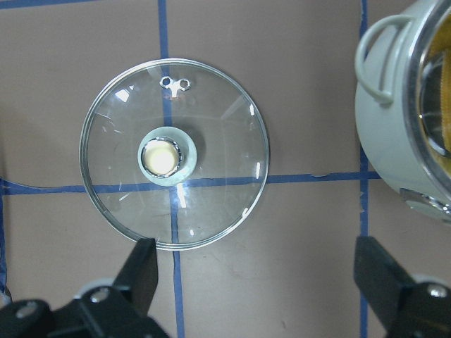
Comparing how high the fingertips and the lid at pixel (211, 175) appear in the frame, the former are lower.
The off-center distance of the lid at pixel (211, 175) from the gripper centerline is 4 cm to the left.
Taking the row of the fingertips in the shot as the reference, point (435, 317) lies below it.
